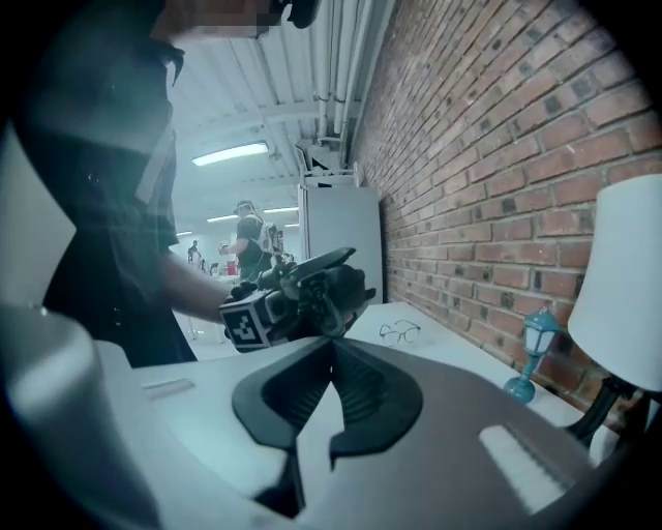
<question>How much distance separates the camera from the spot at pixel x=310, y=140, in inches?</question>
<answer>Approximately 78.5 in</answer>
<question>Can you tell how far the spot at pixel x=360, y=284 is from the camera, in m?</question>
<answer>Approximately 0.171 m</answer>
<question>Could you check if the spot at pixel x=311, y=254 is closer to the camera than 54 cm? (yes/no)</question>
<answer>No</answer>
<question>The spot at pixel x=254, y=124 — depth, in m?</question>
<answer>Approximately 1.468 m</answer>
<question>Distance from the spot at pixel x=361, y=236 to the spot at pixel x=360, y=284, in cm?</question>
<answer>Approximately 87.1 cm</answer>
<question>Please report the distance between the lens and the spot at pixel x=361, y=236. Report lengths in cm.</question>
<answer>Approximately 101.2 cm</answer>
